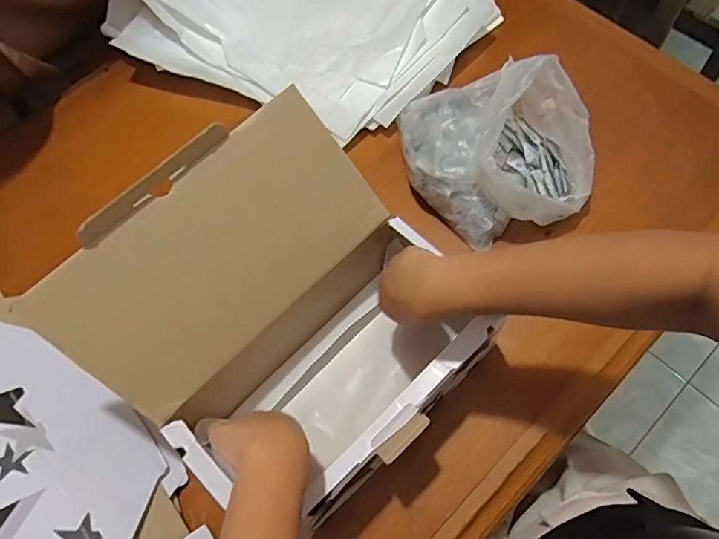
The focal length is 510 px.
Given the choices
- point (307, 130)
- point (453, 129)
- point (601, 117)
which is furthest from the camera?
point (601, 117)

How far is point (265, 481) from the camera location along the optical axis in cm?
33.8

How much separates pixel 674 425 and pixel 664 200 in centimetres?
74.7

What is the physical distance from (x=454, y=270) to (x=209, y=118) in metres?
0.460

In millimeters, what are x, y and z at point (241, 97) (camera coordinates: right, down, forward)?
(-149, -222, 695)

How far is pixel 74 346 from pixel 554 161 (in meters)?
0.496

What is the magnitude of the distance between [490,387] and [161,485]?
35.1cm

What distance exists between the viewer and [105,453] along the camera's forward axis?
1.627 ft

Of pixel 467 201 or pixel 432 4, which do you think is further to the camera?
pixel 432 4

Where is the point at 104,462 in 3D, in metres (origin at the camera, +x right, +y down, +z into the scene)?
(-0.233, 0.179, 0.491)

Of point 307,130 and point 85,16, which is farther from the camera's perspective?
point 85,16

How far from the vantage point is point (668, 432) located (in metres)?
1.074

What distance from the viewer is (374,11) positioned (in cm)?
68.3

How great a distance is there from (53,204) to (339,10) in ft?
1.430

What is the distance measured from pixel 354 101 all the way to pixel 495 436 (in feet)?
1.412

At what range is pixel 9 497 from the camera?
438 mm

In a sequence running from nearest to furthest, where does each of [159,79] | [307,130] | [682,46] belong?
[307,130], [159,79], [682,46]

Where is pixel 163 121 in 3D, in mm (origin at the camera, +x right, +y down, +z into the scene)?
(-253, -192, 709)

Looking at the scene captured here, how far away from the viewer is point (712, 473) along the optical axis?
103.9cm

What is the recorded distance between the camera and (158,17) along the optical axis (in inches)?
27.68

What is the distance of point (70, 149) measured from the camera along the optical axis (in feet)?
2.283

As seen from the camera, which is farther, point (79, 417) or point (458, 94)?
point (458, 94)

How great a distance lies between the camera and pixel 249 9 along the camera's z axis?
2.383 ft
